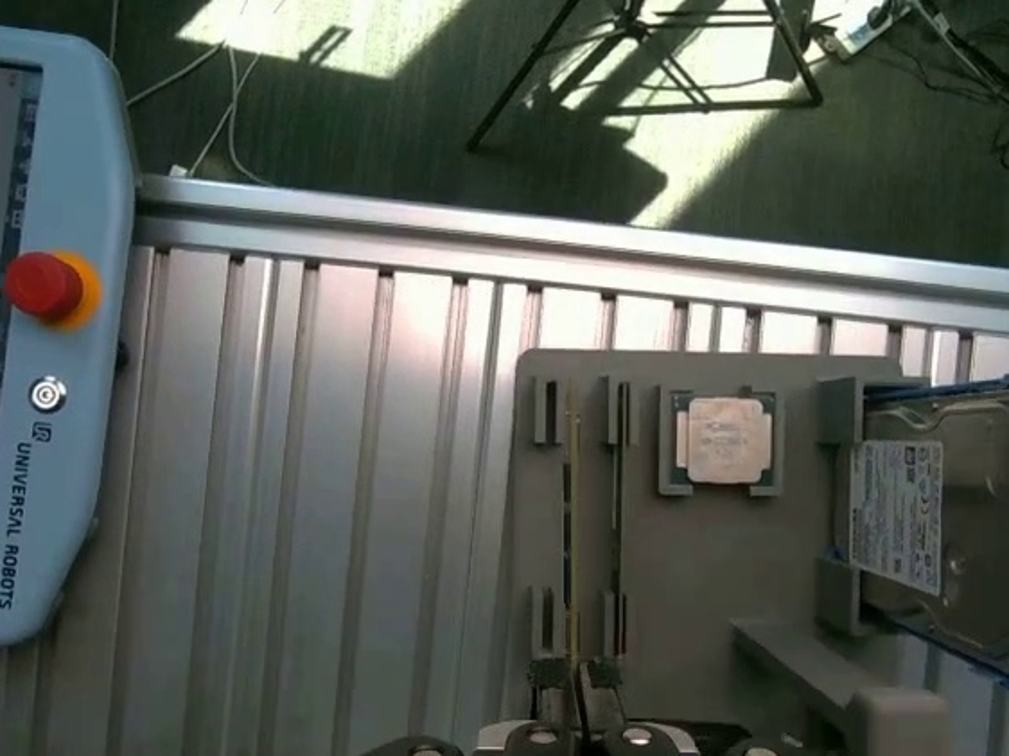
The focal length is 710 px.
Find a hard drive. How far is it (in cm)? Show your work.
Location: (972, 537)
Opposite edges: (964, 390), (968, 658)
Size in pixels = √((968 − 964)² + (658 − 390)²) = 268 px
Physical size ≈ 10.3 cm
Depth = focal length × physical size / size in pixels = 710 × 10.3 / 268 = 27.3 cm
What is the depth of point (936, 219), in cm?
123.5
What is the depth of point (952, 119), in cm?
124.2
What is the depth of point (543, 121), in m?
1.216
